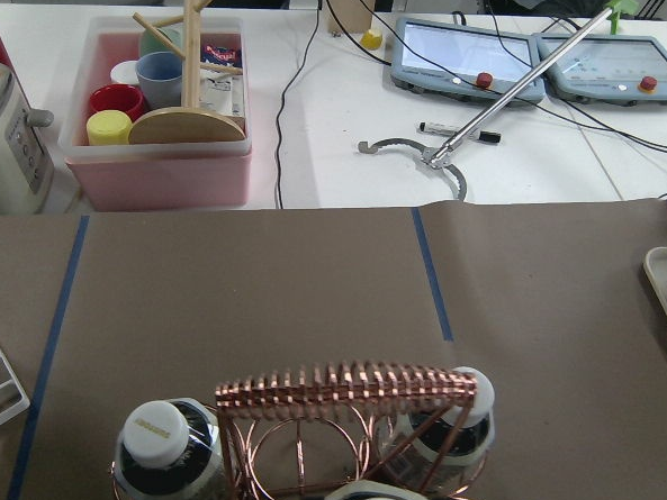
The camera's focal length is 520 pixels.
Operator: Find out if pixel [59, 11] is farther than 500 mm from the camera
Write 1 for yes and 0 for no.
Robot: 1
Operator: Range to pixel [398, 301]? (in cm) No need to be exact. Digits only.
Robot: 58
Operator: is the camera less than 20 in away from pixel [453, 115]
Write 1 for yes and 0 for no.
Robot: 0
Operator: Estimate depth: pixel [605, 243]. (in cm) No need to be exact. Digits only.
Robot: 65
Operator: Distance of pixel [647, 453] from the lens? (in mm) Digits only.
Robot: 490
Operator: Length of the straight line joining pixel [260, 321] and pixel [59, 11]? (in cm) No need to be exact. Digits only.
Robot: 89
